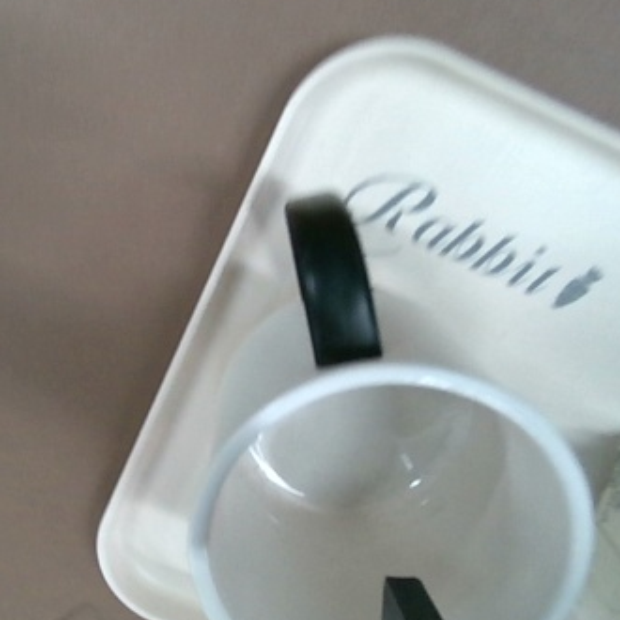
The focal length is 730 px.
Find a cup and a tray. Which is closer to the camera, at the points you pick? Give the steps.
Cup: pixel (365, 468), depth ≈ 25.7 cm
Tray: pixel (566, 265), depth ≈ 23.2 cm
Compare the depths: 23.2 < 25.7
Closer: tray
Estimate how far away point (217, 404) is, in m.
0.250
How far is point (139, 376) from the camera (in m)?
0.256
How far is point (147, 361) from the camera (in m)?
0.254
